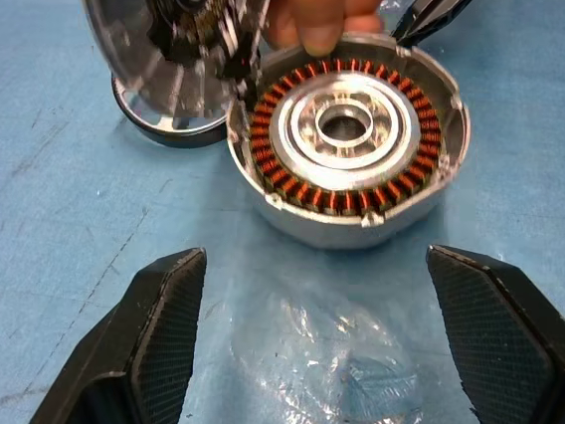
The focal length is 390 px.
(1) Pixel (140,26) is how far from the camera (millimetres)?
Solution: 122 mm
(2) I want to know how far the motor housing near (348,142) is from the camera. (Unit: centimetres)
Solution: 15.9 cm
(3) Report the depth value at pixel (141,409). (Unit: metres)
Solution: 0.062 m
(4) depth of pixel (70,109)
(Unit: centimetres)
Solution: 24.6 cm
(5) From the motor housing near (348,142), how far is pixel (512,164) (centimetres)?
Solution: 8.9 cm
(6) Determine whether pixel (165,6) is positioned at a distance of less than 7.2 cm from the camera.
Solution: no
